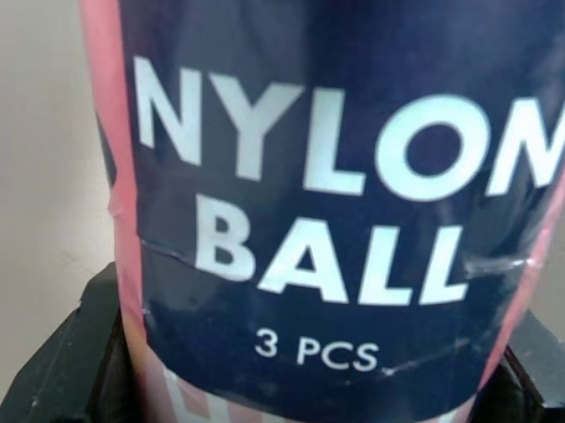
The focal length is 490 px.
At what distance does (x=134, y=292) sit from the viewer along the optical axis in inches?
2.40

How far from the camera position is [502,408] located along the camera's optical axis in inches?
2.58

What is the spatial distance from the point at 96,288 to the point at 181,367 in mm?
23

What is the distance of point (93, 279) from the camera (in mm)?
76

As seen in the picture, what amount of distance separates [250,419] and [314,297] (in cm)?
1.9

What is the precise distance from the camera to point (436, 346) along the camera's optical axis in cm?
5.7

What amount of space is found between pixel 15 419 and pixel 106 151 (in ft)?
0.114

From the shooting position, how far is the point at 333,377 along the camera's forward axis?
0.185 ft

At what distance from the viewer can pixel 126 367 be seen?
6.7 cm

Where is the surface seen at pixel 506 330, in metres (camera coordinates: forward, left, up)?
(0.063, -0.028, -0.015)

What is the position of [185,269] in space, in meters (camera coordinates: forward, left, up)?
(0.055, 0.011, -0.007)

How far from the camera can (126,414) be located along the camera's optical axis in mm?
67

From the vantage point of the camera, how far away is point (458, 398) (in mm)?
63

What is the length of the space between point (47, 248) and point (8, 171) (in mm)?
27

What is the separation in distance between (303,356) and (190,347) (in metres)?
0.014

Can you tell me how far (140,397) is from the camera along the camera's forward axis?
6.9 cm

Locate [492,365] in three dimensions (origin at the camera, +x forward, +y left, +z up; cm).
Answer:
(6.5, -2.7, -2.0)
